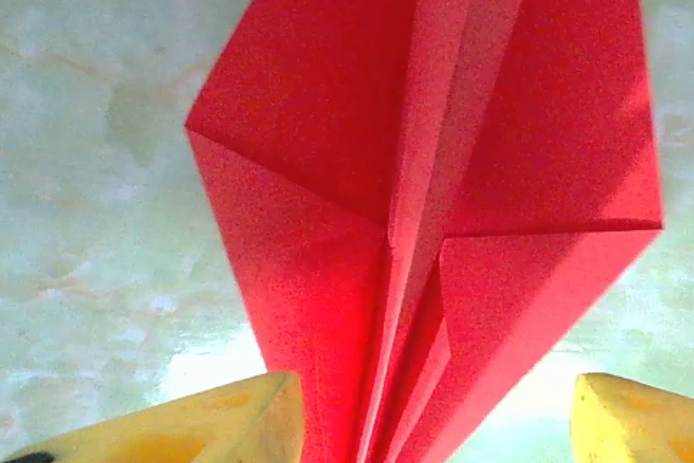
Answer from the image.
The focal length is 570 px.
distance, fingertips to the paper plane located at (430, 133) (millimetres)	48
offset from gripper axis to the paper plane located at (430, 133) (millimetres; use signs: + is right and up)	(-2, 25)
